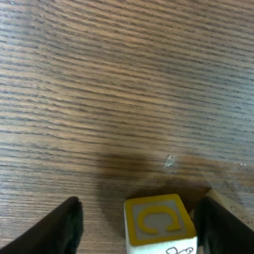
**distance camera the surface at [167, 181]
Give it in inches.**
Approximately 5 in.

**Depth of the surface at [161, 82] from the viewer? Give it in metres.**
Approximately 0.10 m.

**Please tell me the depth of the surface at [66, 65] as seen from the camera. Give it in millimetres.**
Maybe 94 mm.

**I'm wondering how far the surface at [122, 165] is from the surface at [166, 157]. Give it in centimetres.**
It comes to 2 cm.

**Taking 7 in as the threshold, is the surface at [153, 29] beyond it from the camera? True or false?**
False.

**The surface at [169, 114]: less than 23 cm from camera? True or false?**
True.

